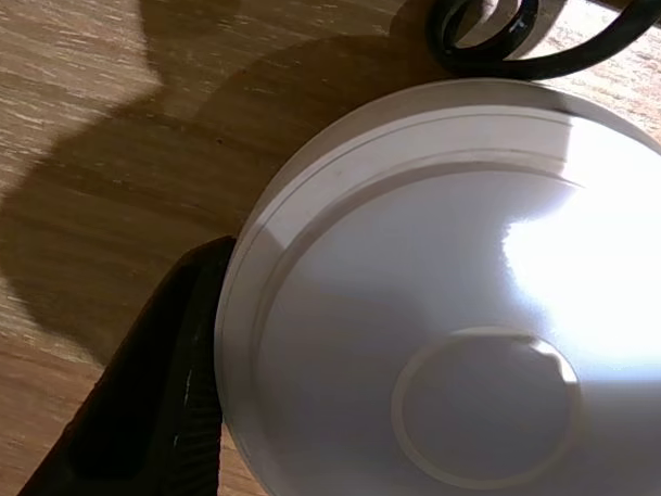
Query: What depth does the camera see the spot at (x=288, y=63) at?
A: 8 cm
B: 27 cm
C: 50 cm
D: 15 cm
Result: D: 15 cm
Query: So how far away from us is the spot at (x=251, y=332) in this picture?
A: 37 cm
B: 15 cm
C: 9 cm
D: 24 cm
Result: C: 9 cm
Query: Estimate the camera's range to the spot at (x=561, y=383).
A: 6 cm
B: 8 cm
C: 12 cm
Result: B: 8 cm
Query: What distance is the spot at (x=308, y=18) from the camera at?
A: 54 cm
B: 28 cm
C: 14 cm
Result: C: 14 cm
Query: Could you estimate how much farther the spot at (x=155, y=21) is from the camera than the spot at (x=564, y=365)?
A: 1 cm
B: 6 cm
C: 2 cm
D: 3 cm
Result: B: 6 cm
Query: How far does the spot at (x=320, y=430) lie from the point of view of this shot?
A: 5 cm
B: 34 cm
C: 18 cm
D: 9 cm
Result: D: 9 cm
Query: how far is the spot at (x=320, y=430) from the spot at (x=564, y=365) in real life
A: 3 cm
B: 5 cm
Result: A: 3 cm
